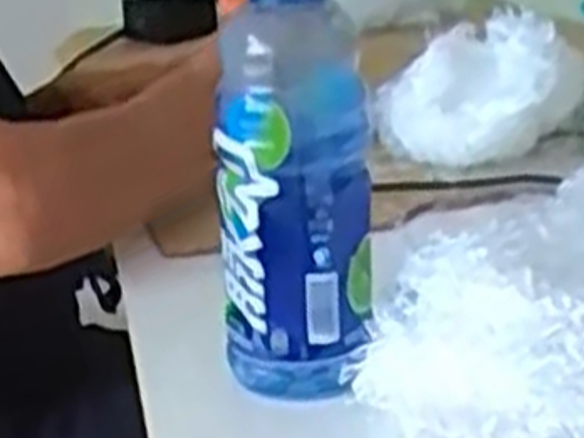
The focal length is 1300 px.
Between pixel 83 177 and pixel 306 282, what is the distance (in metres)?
0.22

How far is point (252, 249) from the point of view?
2.001 feet

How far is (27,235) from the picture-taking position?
30.42 inches

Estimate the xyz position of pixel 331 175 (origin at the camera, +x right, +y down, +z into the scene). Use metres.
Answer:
(0.018, -0.020, 0.604)

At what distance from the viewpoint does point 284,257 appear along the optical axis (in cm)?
61.1

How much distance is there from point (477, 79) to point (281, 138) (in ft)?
1.43

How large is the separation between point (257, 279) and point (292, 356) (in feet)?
0.14

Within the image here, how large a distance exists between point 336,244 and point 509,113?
1.317ft

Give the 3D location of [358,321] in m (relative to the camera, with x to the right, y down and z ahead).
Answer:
(0.032, 0.050, 0.637)

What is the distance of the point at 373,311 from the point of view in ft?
2.06

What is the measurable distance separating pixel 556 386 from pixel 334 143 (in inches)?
6.15

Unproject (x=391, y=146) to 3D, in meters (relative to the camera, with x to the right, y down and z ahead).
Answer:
(0.077, -0.055, 1.018)

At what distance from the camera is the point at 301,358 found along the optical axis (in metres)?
0.62

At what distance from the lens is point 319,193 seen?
601mm

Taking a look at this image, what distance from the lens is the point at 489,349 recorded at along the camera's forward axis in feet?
1.78

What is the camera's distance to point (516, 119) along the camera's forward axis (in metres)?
0.98

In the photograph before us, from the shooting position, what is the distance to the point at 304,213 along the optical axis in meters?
0.60
